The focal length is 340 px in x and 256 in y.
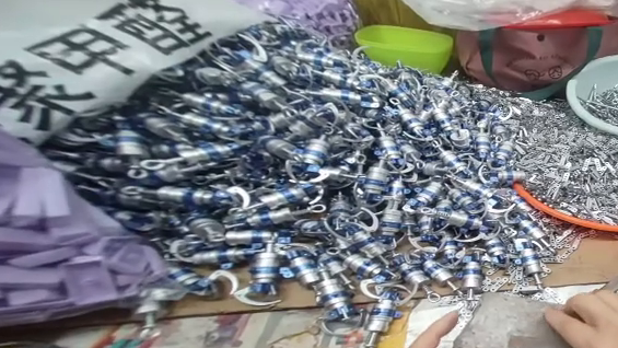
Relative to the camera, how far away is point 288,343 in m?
0.357

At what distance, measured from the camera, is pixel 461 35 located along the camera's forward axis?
0.621 metres

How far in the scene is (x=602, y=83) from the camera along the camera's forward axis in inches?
19.46

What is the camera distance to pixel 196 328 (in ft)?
1.313

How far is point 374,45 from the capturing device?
28.62 inches

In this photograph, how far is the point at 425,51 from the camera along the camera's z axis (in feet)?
2.236

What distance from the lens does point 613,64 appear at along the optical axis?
1.556 feet

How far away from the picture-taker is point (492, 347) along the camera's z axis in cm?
22.9
